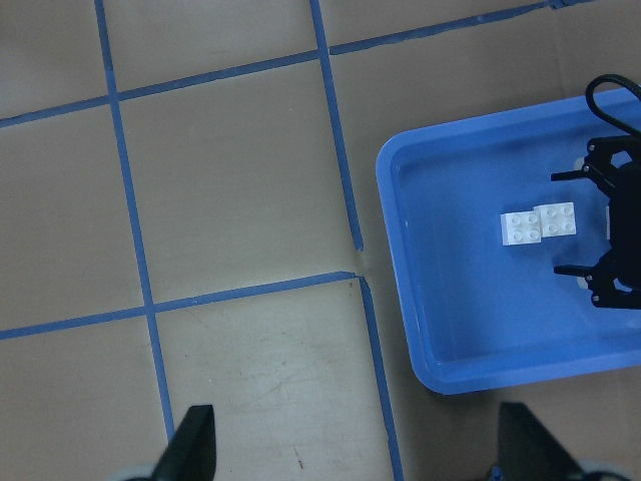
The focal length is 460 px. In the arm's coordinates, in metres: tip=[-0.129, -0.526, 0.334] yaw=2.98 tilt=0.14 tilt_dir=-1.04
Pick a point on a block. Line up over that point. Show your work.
Block: at (519, 225)
Where the gripper would land: (363, 295)
Error right in the image ≈ 0.157 m
Error up in the image ≈ 0.072 m
Image right, in the arm's axes = (cos(yaw), sin(yaw)) = (cos(2.98), sin(2.98)) = (-0.987, 0.161)
Image up, in the arm's axes = (-sin(yaw), cos(yaw)) = (-0.161, -0.987)
Move = error right * image right + error up * image up = 0.157 * (-0.987, 0.161) + 0.072 * (-0.161, -0.987) = (-0.167, -0.046) m
Goal = tip + move = (-0.129, -0.526) + (-0.167, -0.046) = (-0.296, -0.572) m
Length of the move = sqrt((-0.167)^2 + (-0.046)^2) = 0.173 m
Lined up to begin with (within 0.02 m)? 0.173 >= 0.02, so no
